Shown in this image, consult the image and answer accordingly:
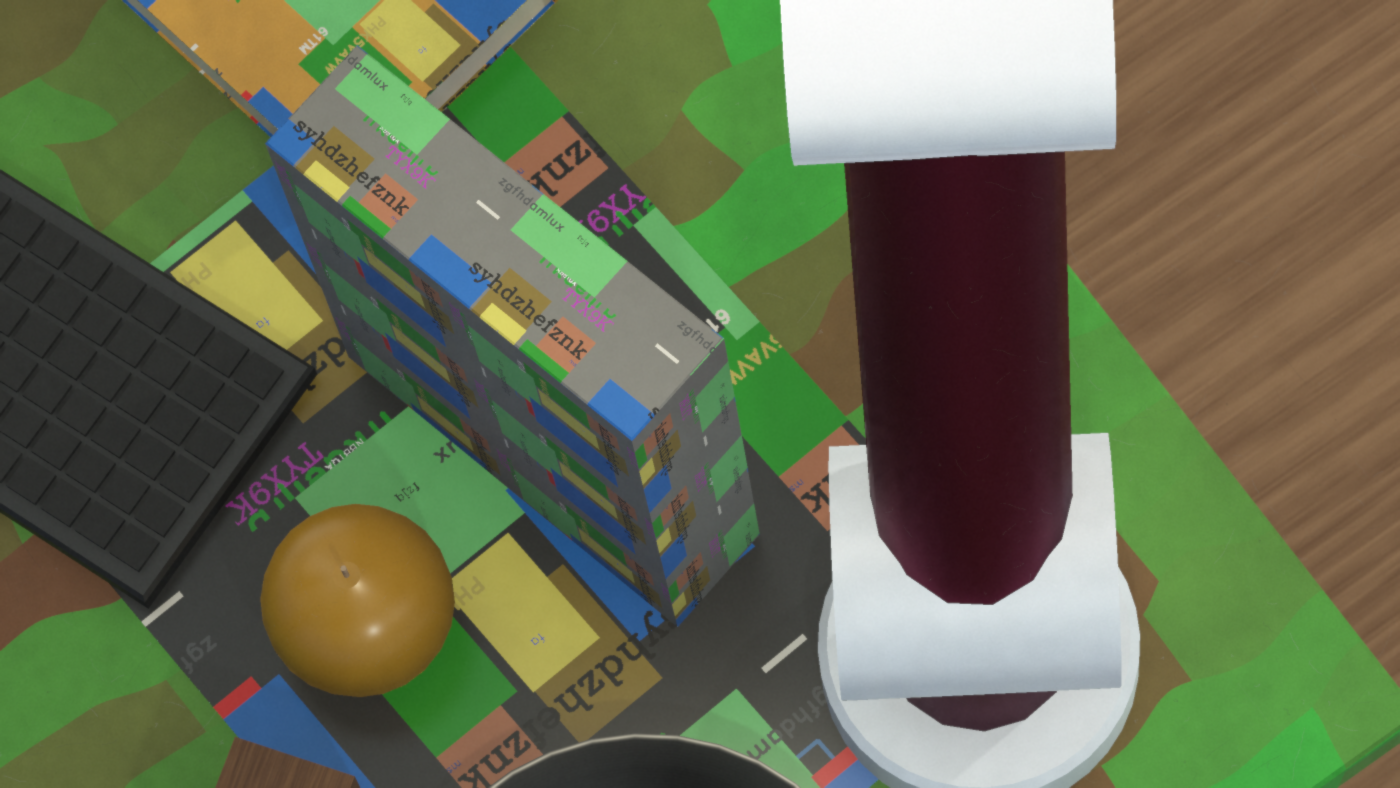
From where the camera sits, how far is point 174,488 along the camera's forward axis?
233.6 centimetres

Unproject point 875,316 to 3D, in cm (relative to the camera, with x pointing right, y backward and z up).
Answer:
(6.6, -198.7, 2.9)

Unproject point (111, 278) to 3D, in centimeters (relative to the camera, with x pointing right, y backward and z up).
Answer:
(-26.4, -236.9, 5.2)

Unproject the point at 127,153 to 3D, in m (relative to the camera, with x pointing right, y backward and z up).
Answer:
(-0.261, -2.408, 0.110)

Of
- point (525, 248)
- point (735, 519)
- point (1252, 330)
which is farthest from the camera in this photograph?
point (1252, 330)

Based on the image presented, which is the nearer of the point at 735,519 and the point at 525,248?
the point at 525,248

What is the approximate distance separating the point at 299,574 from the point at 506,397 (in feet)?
0.472

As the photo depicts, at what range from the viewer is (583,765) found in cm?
228.0

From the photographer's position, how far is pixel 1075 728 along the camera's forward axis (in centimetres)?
225.6

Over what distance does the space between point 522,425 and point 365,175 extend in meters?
0.149

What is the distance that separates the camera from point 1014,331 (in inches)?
77.75

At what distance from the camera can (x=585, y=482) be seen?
86.76 inches

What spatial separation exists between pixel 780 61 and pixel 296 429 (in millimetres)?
277

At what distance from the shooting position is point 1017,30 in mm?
1823

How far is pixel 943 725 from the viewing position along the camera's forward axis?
7.416ft

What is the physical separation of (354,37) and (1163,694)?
47.0 centimetres

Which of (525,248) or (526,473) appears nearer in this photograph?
(525,248)

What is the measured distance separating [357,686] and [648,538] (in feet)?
0.515

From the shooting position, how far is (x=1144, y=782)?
7.494 ft

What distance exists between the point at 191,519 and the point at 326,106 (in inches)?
11.15

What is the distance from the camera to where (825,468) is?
92.02 inches

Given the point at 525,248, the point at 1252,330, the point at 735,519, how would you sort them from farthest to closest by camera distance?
the point at 1252,330 > the point at 735,519 > the point at 525,248

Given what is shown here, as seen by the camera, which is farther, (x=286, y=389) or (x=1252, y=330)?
(x=1252, y=330)
